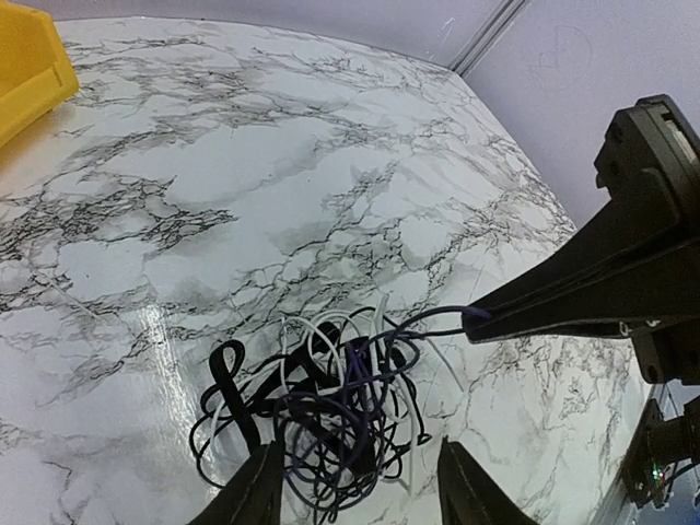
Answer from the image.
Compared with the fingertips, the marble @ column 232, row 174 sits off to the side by 0.097 metres left.
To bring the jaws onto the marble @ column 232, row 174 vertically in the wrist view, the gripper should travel 0.043 metres up.
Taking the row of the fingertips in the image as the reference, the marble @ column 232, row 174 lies above it.
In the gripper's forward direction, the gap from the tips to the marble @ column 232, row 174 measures 0.211 metres.
